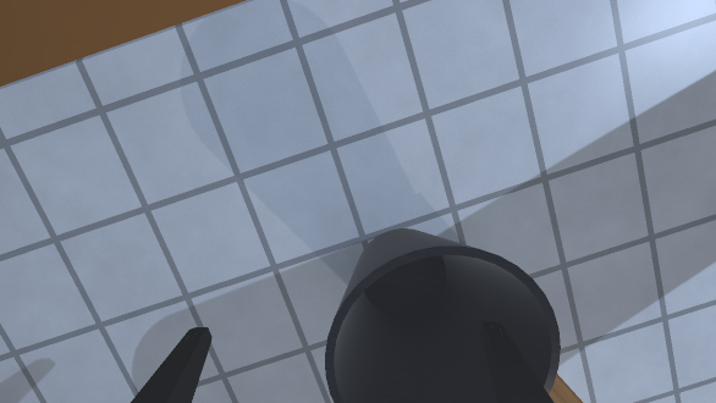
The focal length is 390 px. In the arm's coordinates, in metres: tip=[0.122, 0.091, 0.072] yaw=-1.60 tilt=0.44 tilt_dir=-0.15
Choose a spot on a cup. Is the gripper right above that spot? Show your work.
Cup: pixel (431, 344)
Going straight down, the gripper lands at: (345, 315)
Gap right in the image ≈ 0.042 m
Gap up in the image ≈ -0.042 m
Image right, in the arm's axes = (cos(yaw), sin(yaw)) = (cos(-1.60), sin(-1.60)) = (-0.029, -1.000)
Image up, in the arm's axes = (-sin(yaw), cos(yaw)) = (1.000, -0.029)
Move = gap right × image right + gap up × image up = 0.042 × (-0.029, -1.000) + (-0.042) × (1.000, -0.029) = (-0.043, -0.041) m
New position = tip + move = (0.122, 0.091) + (-0.043, -0.041) = (0.079, 0.050) m
Length of the move = √((-0.043)² + (-0.041)²) = 0.059 m
Lined up (within 0.02 m)? 0.059 ≥ 0.02, so no
